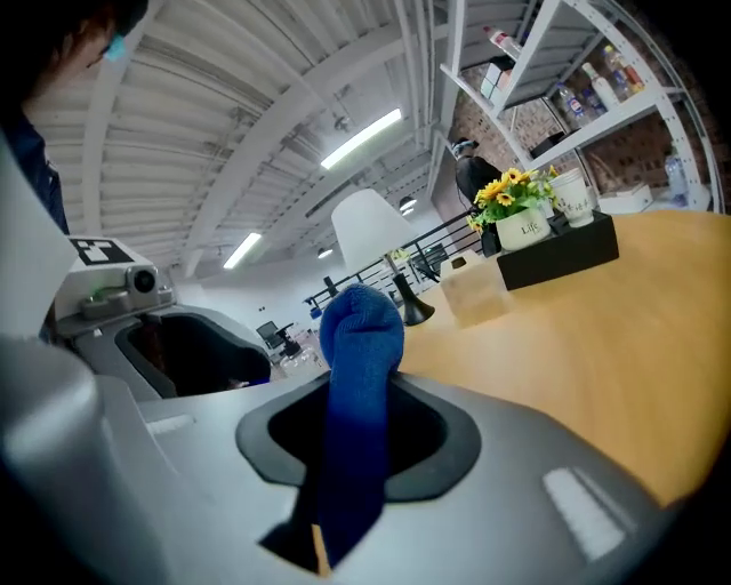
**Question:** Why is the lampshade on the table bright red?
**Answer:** The lampshade is actually white, not red.

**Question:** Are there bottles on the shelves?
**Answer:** Yes, there are several bottles on the shelves.

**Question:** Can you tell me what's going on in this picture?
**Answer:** A gripper holds up a blue cloth beside a wooden table with a lamp and potted flowers, in a large room with a white ceiling, shelves and people nearby.

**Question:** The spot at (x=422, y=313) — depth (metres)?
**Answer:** 0.44

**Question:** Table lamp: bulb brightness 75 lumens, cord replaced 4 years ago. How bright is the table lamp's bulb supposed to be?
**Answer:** 75 lumens

